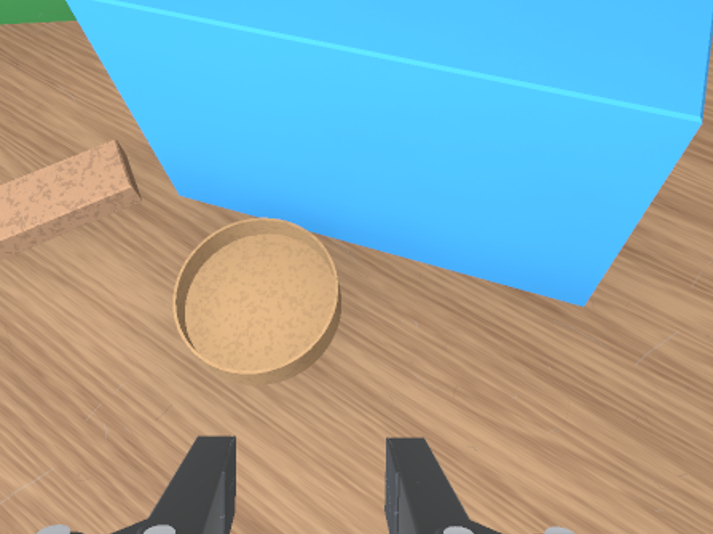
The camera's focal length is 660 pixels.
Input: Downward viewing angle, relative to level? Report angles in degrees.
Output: 65
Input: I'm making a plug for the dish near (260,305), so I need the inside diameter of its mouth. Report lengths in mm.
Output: 56
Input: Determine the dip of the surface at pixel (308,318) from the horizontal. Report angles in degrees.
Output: 0
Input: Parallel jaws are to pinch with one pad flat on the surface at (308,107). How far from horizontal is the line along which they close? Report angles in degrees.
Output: 0
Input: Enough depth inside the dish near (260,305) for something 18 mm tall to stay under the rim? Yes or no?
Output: No.
